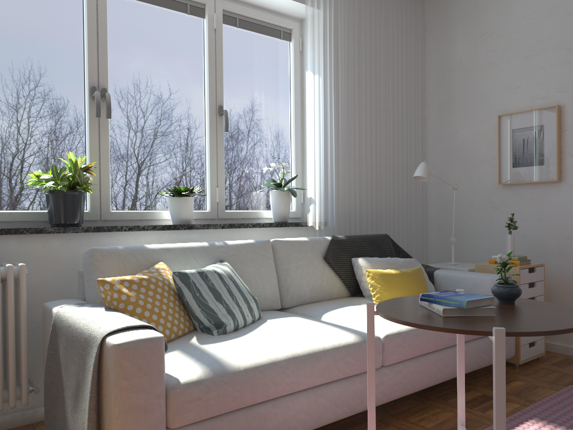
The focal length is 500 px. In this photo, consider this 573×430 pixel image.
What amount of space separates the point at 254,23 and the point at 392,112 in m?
1.25

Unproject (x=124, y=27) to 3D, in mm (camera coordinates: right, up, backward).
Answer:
(-954, 1156, -2921)

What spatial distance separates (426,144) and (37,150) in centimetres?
305

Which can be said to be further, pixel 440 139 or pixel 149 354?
pixel 440 139

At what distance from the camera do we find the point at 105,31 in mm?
2813

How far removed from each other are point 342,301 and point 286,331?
820 millimetres

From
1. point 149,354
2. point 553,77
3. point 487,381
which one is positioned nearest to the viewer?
point 149,354

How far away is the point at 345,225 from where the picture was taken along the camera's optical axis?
3.62 metres

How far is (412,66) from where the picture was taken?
13.3 ft

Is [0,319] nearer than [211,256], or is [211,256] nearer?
[0,319]

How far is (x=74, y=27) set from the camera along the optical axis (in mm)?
2745

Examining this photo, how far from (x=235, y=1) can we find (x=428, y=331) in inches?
97.0

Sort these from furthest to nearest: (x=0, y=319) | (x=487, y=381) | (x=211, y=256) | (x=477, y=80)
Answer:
(x=477, y=80)
(x=487, y=381)
(x=211, y=256)
(x=0, y=319)

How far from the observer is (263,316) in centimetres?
253

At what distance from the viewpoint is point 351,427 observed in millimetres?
2281

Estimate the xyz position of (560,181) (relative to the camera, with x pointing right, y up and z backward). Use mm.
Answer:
(1901, 291, -3444)

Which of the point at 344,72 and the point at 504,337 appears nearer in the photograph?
the point at 504,337

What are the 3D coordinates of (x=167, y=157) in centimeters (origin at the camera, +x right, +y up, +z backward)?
(-74, 41, -309)

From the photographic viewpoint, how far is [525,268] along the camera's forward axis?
133 inches

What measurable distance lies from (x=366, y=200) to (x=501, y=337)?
8.31ft

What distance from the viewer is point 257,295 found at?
2697 millimetres

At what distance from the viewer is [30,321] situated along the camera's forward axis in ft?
7.81

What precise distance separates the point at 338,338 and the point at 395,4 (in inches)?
115
